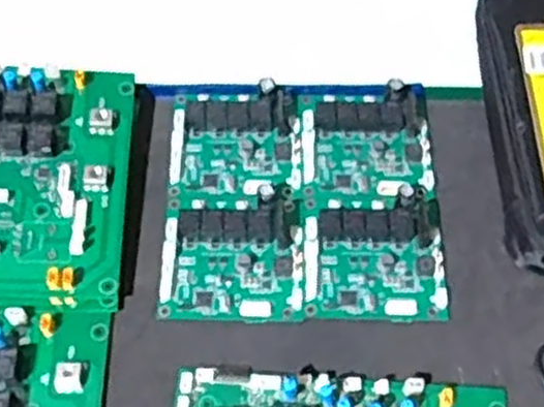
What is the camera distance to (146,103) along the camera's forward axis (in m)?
0.605

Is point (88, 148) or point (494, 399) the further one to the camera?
point (88, 148)

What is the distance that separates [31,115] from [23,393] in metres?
0.186

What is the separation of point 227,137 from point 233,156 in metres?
0.016

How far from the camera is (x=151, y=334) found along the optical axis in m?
0.515

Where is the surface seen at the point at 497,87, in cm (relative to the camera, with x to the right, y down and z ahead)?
(16.2, -8.4, 57.0)

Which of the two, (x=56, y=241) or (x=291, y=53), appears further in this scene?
(x=291, y=53)

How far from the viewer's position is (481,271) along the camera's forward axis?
0.540m

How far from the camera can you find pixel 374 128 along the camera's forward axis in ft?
1.893

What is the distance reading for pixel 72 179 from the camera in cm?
54.4

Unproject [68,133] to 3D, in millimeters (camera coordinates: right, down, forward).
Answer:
(-140, -48, 561)

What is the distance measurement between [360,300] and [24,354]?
21.5 centimetres

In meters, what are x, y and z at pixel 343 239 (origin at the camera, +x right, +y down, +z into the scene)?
(0.049, 0.024, 0.545)

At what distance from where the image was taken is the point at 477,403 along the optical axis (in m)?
0.486

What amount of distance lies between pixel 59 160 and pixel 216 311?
0.149 meters

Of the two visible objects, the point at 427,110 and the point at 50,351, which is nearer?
the point at 50,351

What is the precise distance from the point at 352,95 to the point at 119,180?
0.185 meters

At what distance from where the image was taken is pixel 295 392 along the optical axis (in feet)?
1.610

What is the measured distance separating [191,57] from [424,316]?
52.5 cm

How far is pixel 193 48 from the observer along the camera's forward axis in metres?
0.935

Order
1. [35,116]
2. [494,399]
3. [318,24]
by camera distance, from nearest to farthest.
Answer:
[494,399], [35,116], [318,24]

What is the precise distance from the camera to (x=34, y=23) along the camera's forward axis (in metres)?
0.924

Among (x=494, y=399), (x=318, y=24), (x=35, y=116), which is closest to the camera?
(x=494, y=399)
